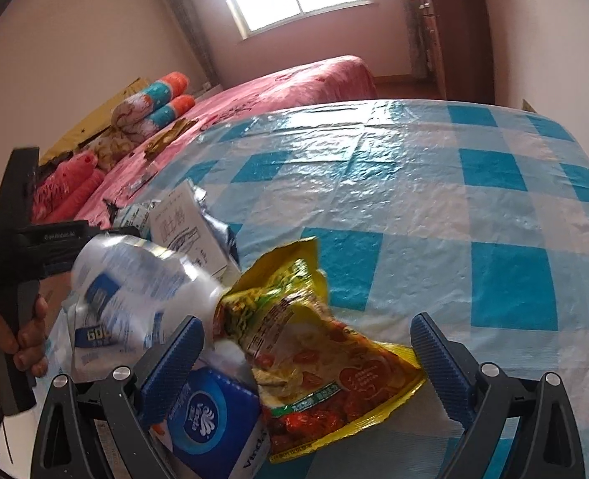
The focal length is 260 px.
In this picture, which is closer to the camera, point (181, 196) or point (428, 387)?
point (428, 387)

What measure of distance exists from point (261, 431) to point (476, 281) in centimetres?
13.0

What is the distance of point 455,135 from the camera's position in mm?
204

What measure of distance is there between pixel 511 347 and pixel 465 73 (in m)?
1.516

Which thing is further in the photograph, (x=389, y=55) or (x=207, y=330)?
(x=389, y=55)

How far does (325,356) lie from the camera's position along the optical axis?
0.092 m

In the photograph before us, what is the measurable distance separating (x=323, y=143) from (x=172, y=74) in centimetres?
233.4

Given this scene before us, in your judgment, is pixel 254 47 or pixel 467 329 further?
pixel 254 47

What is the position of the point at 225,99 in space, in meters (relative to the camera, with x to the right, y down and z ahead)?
(-0.450, -0.891, 1.427)

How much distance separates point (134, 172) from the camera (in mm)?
1052

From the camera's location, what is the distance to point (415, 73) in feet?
5.961

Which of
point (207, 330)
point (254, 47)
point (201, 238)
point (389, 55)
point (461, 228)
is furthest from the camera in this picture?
point (254, 47)

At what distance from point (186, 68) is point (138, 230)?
3197mm

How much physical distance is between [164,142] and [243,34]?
6.878ft

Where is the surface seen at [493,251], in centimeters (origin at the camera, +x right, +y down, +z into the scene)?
(11.7, 0.6, 11.9)

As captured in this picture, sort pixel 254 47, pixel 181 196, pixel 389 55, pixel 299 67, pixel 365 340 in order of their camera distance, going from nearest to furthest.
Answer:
pixel 365 340
pixel 181 196
pixel 299 67
pixel 389 55
pixel 254 47

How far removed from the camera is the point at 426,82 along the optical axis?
1818mm

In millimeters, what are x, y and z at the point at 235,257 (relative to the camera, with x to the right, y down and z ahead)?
(-40, 12, 170)

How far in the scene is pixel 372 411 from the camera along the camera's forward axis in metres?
0.079

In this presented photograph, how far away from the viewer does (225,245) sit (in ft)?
0.532

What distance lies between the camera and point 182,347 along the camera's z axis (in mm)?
87

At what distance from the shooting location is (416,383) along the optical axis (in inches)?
3.18

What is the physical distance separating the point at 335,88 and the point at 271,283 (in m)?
1.113
